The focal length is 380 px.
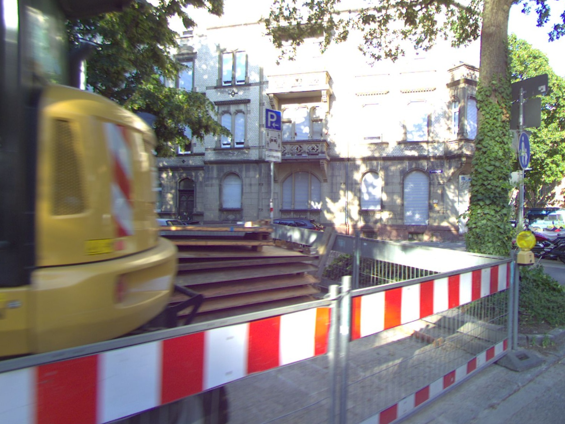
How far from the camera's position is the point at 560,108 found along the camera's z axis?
2744 centimetres

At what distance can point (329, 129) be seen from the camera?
2168cm

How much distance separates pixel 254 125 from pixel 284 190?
418 cm

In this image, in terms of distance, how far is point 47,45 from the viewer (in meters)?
1.75

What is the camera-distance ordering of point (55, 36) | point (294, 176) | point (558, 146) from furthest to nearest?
point (558, 146) → point (294, 176) → point (55, 36)

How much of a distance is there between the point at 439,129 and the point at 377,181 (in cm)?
419

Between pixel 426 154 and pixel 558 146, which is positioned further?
pixel 558 146

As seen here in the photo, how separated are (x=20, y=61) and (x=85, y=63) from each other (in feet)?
1.31

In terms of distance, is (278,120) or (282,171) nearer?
(278,120)

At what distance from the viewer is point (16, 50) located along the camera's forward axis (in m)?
1.75

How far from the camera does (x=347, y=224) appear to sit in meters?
21.4

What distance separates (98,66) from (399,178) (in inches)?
777

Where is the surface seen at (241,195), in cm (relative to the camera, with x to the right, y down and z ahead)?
(-243, -98, 2366)

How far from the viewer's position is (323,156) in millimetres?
20813

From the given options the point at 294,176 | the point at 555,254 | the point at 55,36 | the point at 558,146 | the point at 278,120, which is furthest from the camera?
the point at 558,146

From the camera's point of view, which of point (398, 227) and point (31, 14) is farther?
point (398, 227)

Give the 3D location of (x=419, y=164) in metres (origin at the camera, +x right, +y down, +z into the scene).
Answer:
(7.43, -2.49, 20.25)

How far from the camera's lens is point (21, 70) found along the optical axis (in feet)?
4.77

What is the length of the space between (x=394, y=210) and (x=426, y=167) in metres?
2.79

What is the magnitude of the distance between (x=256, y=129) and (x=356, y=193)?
7.10 meters

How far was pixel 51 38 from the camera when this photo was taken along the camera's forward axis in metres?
1.77

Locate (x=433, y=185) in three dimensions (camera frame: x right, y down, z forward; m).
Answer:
(8.12, -1.39, 20.03)

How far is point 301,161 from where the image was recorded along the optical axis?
22234mm
